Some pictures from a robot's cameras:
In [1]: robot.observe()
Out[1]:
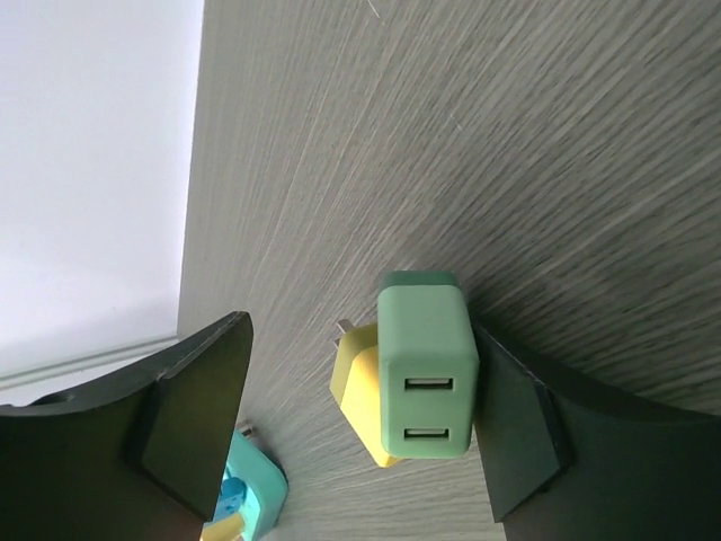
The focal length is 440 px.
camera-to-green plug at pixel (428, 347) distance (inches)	4
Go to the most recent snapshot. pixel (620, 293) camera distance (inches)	4
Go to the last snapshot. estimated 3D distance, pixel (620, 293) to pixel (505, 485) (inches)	2
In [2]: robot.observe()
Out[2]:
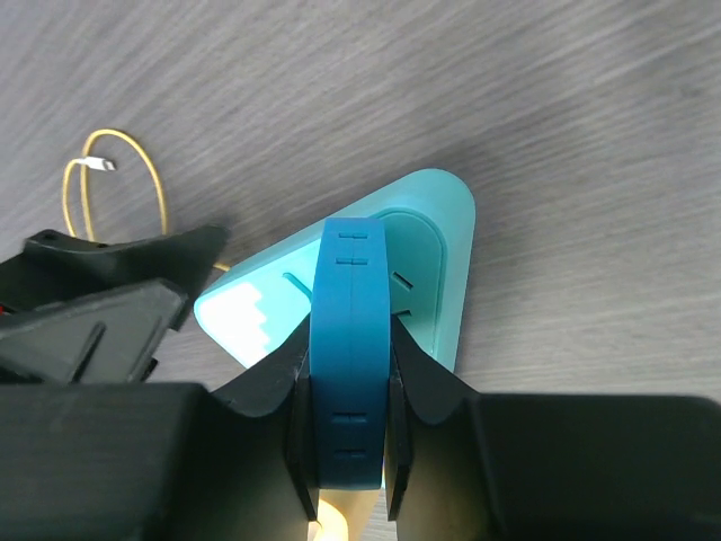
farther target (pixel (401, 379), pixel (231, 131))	pixel (231, 131)
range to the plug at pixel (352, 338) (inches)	4
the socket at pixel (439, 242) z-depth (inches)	5
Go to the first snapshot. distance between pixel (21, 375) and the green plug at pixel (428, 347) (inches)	39
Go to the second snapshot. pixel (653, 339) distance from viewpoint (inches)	7
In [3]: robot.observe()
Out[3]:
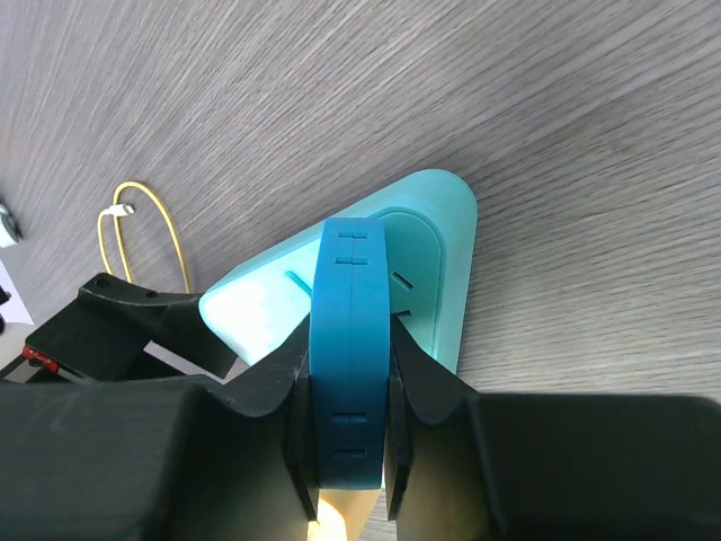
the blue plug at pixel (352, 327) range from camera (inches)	4
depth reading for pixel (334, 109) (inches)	8
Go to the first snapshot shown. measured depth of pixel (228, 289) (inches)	18
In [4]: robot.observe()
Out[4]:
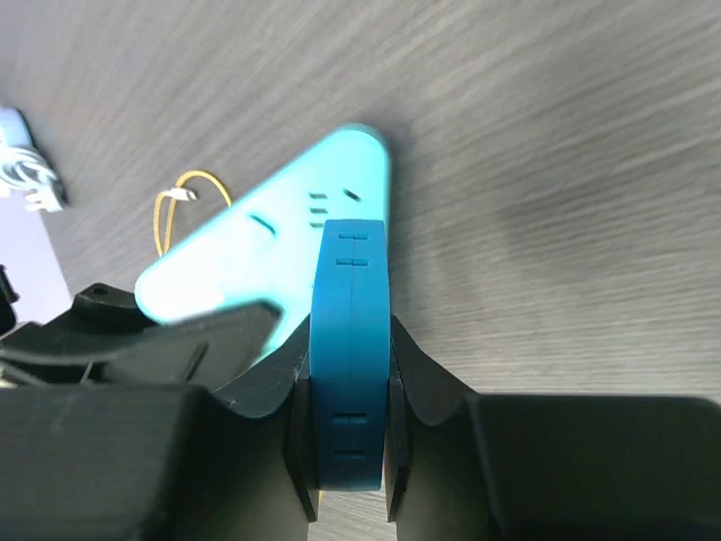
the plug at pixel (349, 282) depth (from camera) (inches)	4
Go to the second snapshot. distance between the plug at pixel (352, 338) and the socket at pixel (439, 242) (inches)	2
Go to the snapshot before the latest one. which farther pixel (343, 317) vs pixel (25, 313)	pixel (25, 313)
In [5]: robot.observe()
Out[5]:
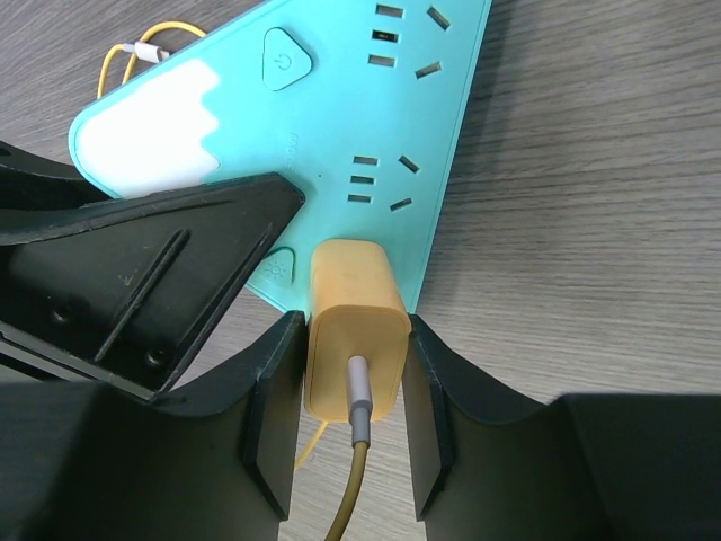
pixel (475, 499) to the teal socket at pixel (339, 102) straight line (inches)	4
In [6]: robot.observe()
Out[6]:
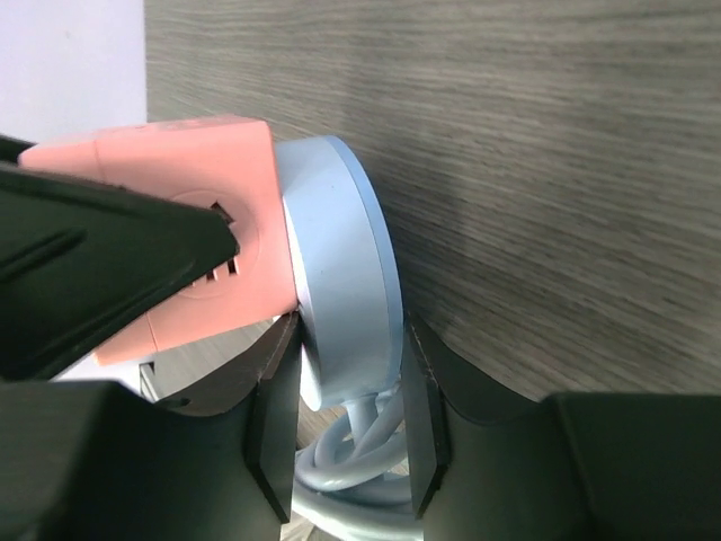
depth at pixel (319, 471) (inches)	5
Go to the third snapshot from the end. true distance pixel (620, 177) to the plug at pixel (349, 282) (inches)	4
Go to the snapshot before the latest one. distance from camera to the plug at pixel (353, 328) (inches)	5
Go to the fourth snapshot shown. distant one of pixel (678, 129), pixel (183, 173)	pixel (183, 173)
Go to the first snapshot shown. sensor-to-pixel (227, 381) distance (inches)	5
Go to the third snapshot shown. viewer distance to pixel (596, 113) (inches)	5
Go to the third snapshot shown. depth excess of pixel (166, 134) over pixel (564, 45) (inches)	6
